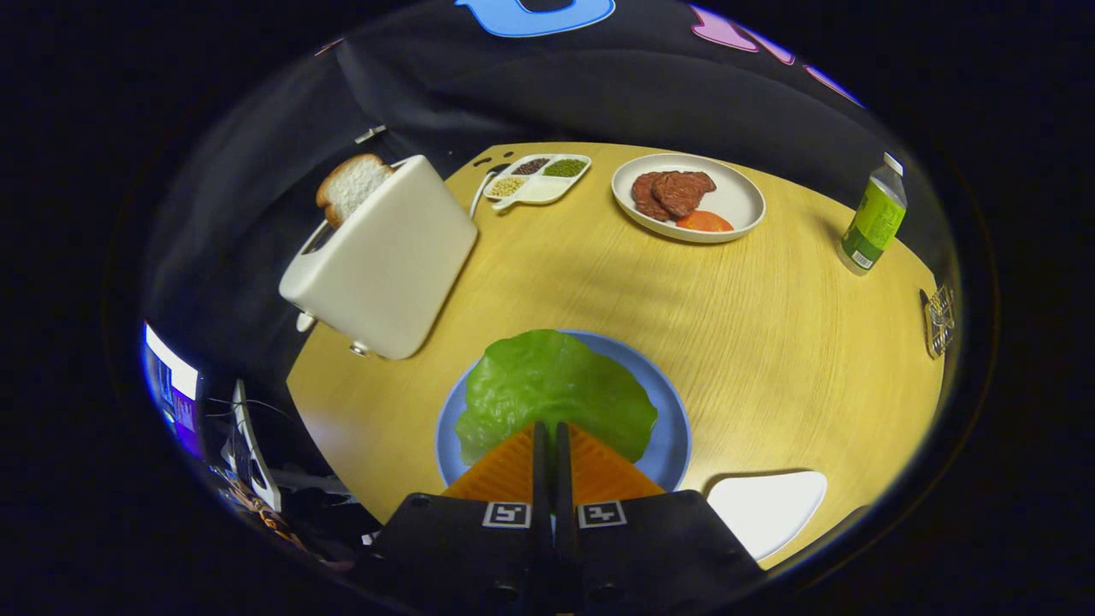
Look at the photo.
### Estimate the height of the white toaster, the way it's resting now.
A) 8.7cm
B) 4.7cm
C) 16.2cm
C)

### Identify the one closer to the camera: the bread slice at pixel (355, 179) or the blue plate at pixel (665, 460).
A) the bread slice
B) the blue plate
B)

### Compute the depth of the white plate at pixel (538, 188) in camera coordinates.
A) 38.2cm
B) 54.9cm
A)

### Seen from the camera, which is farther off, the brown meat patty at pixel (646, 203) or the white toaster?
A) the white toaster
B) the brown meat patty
B)

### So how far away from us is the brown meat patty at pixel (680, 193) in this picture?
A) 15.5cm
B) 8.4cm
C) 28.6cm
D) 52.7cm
C)

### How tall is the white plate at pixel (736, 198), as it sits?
1.7cm.

